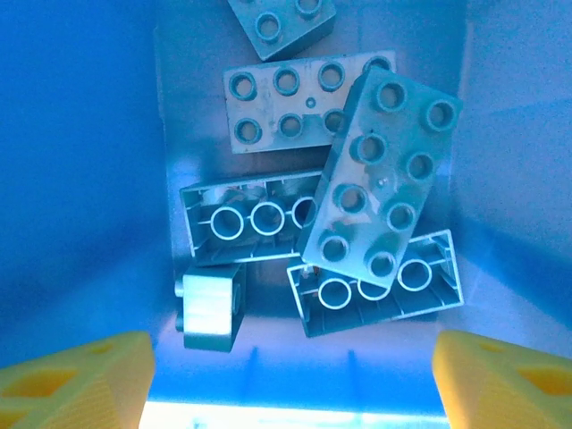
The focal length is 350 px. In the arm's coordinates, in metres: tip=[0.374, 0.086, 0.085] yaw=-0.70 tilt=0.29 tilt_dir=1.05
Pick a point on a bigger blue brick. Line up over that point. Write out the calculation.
Bigger blue brick: at (386, 154)
Going straight down, the gripper lands at: (298, 282)
Gap right in the image ≈ 0.027 m
Gap up in the image ≈ 0.050 m
Image right, in the arm's axes = (cos(yaw), sin(yaw)) = (cos(-0.70), sin(-0.70)) = (0.765, -0.644)
Image up, in the arm's axes = (-sin(yaw), cos(yaw)) = (0.644, 0.765)
Move = gap right × image right + gap up × image up = 0.027 × (0.765, -0.644) + 0.050 × (0.644, 0.765) = (0.053, 0.021) m
Target = tip + move = (0.374, 0.086) + (0.053, 0.021) = (0.427, 0.107) m
Distance to move = √(0.053² + 0.021²) = 0.057 m
Lined up before moving (within 0.02 m)? 0.057 ≥ 0.02, so no
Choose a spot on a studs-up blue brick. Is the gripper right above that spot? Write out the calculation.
Studs-up blue brick: at (284, 105)
Going straight down, the gripper lands at: (298, 282)
Gap right in the image ≈ -0.005 m
Gap up in the image ≈ 0.070 m
Image right, in the arm's axes = (cos(yaw), sin(yaw)) = (cos(-0.70), sin(-0.70)) = (0.765, -0.644)
Image up, in the arm's axes = (-sin(yaw), cos(yaw)) = (0.644, 0.765)
Move = gap right × image right + gap up × image up = -0.005 × (0.765, -0.644) + 0.070 × (0.644, 0.765) = (0.041, 0.057) m
Target = tip + move = (0.374, 0.086) + (0.041, 0.057) = (0.415, 0.143) m
Distance to move = √(0.041² + 0.057²) = 0.070 m
Lined up (within 0.02 m)? 0.070 ≥ 0.02, so no
